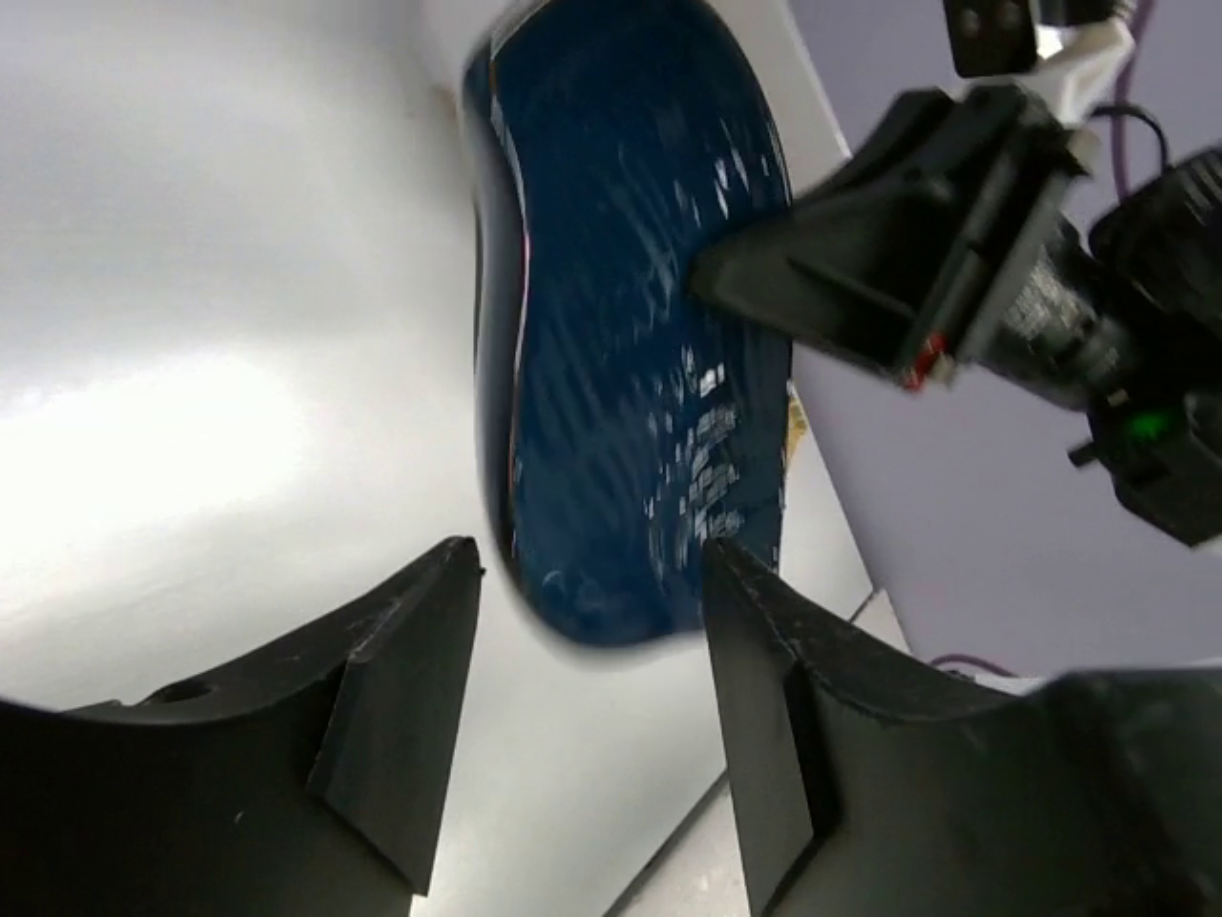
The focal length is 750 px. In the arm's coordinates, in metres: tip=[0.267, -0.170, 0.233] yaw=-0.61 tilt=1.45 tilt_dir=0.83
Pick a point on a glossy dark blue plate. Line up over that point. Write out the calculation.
Glossy dark blue plate: at (621, 134)
Where the gripper would land: (166, 707)
Error right in the picture ≈ 0.004 m
Error up in the picture ≈ 0.124 m
Picture right, in the arm's axes = (cos(yaw), sin(yaw)) = (cos(-0.61), sin(-0.61)) = (0.820, -0.573)
Picture up, in the arm's axes = (-sin(yaw), cos(yaw)) = (0.573, 0.820)
Move = error right · picture right + error up · picture up = 0.004 · (0.820, -0.573) + 0.124 · (0.573, 0.820) = (0.074, 0.099) m
Target = tip + move = (0.267, -0.170) + (0.074, 0.099) = (0.341, -0.071) m
Length of the move = √(0.074² + 0.099²) = 0.124 m
Lined up before moving (within 0.02 m)? 0.124 ≥ 0.02, so no
